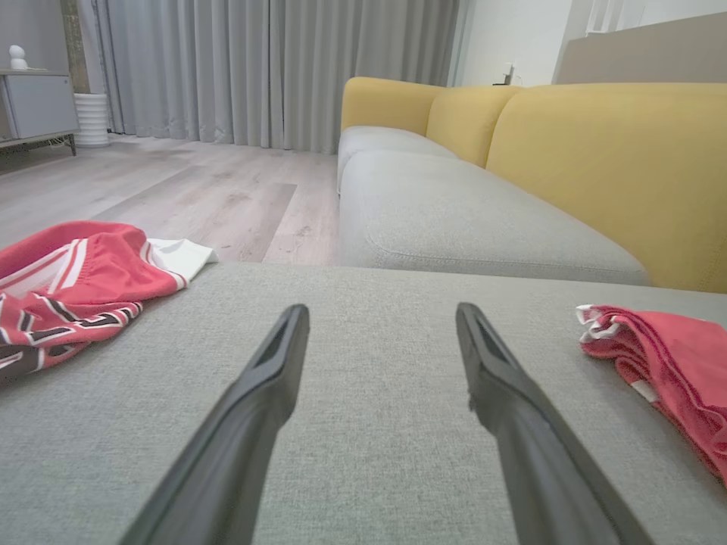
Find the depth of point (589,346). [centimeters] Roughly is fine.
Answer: approx. 29cm
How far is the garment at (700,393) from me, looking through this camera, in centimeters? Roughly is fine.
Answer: approx. 20cm
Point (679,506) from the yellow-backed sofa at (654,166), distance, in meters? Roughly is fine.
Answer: approx. 0.78m
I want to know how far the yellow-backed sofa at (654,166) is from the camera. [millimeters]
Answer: approx. 732mm
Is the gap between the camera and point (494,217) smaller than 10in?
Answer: no
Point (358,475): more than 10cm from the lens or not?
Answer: yes
